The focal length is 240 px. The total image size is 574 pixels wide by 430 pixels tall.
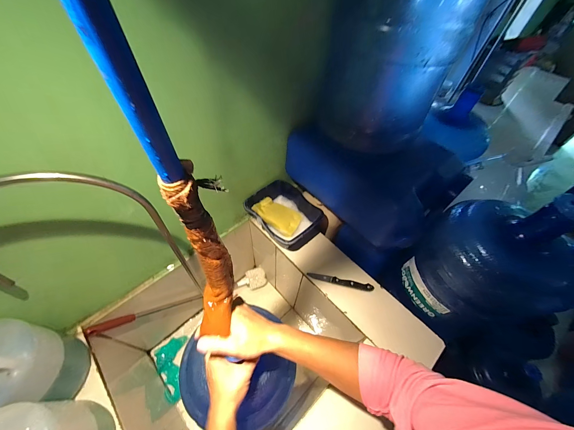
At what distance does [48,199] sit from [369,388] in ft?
1.869

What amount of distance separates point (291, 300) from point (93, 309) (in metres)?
0.661

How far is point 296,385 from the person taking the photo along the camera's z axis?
2.650ft

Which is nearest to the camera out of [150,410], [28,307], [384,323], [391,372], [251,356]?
[391,372]

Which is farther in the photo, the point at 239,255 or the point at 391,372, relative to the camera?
the point at 239,255

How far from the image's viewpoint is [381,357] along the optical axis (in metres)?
0.372

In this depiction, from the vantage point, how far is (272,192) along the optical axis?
0.806 m

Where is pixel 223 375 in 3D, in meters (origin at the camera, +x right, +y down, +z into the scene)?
(-0.111, 0.281, 0.421)

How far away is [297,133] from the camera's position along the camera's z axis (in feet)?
2.137

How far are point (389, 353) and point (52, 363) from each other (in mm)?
568

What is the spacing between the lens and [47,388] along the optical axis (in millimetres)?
408

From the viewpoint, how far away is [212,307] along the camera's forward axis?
1.301 feet

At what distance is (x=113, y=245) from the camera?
1.955 ft

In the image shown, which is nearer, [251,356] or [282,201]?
[251,356]

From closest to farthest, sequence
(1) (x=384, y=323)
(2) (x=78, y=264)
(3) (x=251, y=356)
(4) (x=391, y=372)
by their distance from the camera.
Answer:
(4) (x=391, y=372)
(3) (x=251, y=356)
(2) (x=78, y=264)
(1) (x=384, y=323)

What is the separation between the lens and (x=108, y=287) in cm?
59.9

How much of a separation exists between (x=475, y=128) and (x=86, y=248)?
3.752 feet

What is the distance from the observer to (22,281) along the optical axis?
43.0 centimetres

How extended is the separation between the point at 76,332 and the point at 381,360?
0.659 metres

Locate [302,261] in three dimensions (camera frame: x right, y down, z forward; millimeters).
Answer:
(44, 133, 693)

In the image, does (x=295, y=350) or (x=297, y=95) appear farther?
(x=297, y=95)

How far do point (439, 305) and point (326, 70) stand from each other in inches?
24.05

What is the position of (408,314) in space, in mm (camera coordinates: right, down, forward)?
(315, 258, 625)
